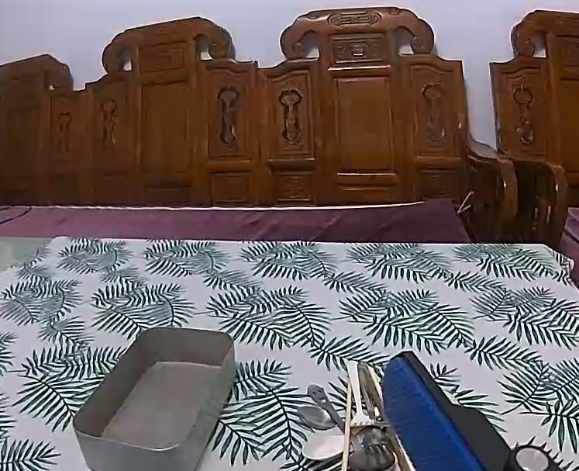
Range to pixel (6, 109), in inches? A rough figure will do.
Around 71 inches.
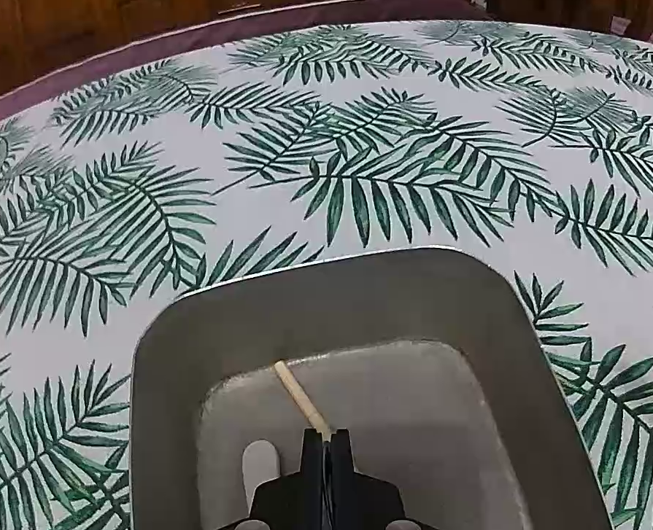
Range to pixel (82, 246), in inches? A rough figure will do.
Around 10 inches.
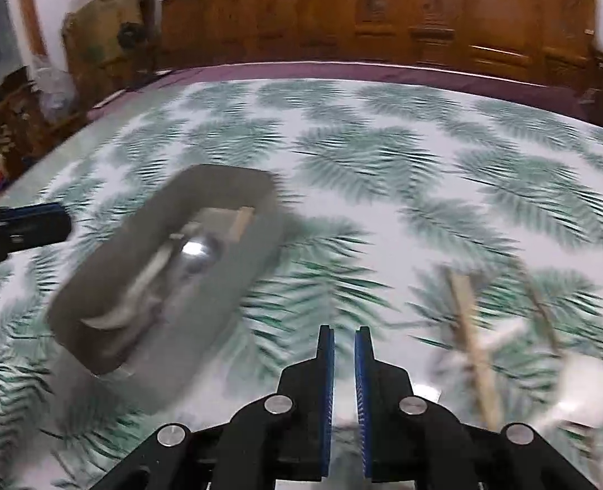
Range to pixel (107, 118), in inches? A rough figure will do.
Around 31 inches.
